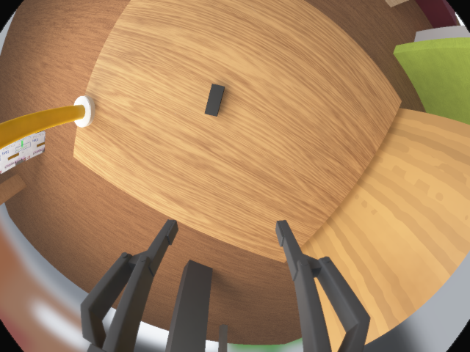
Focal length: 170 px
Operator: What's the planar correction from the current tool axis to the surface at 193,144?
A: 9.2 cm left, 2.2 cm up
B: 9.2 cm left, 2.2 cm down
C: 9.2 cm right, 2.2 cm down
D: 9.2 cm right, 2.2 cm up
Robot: A
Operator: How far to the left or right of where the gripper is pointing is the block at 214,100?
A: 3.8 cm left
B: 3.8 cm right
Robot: A
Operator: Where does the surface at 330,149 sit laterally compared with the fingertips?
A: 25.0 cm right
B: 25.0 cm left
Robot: A
